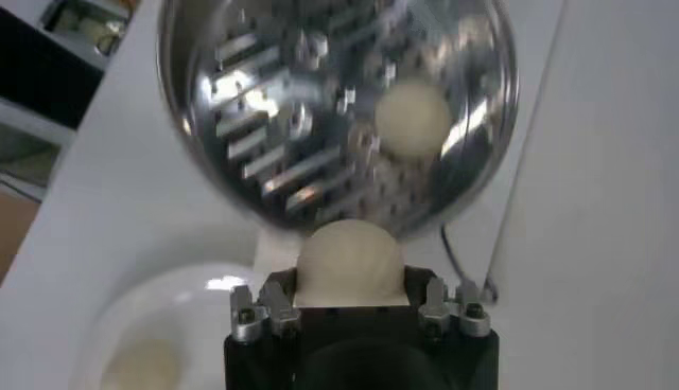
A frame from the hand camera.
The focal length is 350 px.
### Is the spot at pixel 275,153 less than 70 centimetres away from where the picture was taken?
Yep.

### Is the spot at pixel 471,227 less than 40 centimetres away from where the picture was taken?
Nope.

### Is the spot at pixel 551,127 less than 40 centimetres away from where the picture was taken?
Nope.

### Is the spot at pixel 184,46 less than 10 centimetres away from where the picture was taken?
Nope.

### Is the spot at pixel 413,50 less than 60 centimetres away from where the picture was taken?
Yep.

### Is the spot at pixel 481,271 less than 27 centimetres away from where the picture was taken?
Nope.

